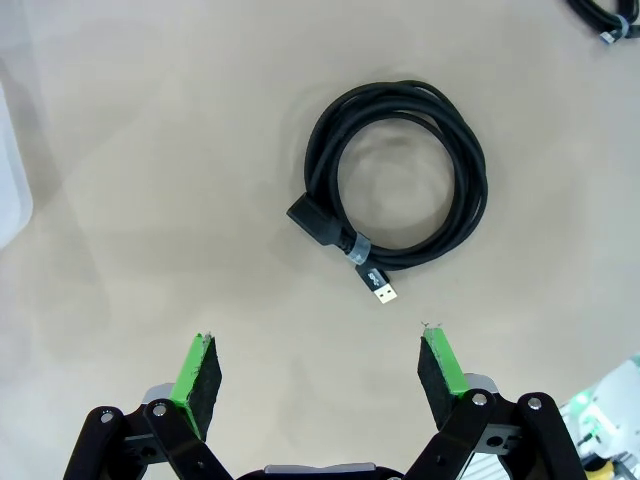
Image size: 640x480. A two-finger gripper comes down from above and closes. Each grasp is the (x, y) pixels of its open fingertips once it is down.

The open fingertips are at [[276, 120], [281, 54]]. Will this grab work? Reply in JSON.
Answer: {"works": false, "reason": "misses"}

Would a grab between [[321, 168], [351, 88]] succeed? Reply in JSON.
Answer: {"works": false, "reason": "finger_hits_object"}

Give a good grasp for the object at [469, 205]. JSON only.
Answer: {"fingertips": [[396, 139], [404, 76]]}

